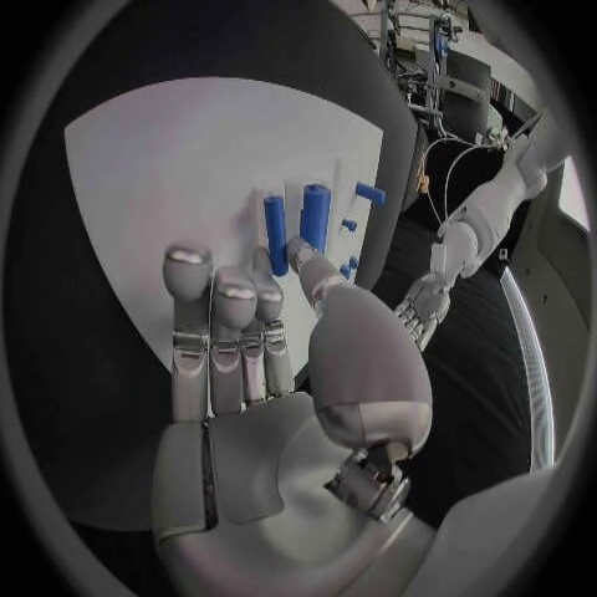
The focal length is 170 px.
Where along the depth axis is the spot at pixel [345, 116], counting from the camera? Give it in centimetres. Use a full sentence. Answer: By my estimate, the spot at pixel [345, 116] is 15 centimeters from the camera.
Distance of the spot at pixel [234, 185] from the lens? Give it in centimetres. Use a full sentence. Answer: Relative to the camera, the spot at pixel [234, 185] sits at a depth of 11 centimeters.
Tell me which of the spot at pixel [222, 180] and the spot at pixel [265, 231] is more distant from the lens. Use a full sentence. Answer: In this photo, of the spot at pixel [222, 180] and the spot at pixel [265, 231], the more distant one is the spot at pixel [265, 231].
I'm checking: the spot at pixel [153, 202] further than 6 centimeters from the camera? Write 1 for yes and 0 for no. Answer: 1
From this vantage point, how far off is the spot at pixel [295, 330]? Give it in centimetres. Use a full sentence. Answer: The photo places the spot at pixel [295, 330] at a depth of 27 centimeters.
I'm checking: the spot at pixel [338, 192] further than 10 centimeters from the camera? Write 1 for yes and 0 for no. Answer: 1
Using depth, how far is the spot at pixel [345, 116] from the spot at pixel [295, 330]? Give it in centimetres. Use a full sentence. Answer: The straight-line distance between the spot at pixel [345, 116] and the spot at pixel [295, 330] is 26 centimeters.
